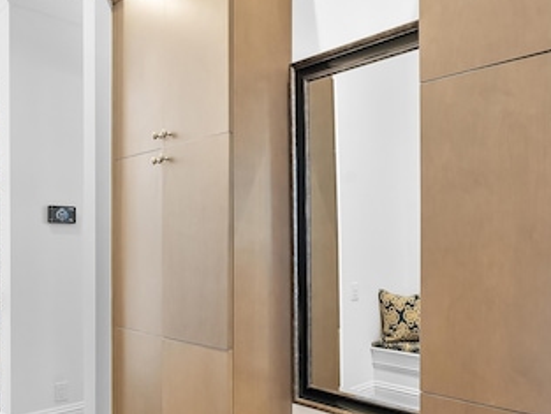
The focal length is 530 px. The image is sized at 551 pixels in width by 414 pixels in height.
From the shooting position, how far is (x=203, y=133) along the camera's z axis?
7.16ft

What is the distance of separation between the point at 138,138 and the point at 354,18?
116 cm

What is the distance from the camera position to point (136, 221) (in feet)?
8.51

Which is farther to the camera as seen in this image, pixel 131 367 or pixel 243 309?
pixel 131 367

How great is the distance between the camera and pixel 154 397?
2.38 meters

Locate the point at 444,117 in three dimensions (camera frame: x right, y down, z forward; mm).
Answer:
(431, -225, 1316)

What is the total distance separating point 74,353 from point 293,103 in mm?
2789

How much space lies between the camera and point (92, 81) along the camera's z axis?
2813 mm

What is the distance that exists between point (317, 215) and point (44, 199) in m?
2.53

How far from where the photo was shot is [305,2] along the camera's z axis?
7.37 feet

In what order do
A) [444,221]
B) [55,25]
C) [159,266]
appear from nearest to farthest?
[444,221] → [159,266] → [55,25]

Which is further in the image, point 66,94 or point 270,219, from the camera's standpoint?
point 66,94

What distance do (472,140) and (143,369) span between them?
1867 millimetres

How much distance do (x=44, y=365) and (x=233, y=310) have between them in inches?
95.9

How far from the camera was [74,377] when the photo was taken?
13.1 feet

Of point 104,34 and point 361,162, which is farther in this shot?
point 104,34

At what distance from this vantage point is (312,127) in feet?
7.14

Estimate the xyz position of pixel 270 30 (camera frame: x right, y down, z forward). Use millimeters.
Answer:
(-7, -702, 2219)

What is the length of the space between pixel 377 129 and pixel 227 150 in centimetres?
57

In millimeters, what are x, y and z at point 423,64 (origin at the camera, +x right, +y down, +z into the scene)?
(391, -370, 1377)

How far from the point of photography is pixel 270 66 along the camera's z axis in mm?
2211

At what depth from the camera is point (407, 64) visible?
1845mm

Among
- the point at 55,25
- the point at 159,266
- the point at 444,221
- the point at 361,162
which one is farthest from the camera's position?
the point at 55,25
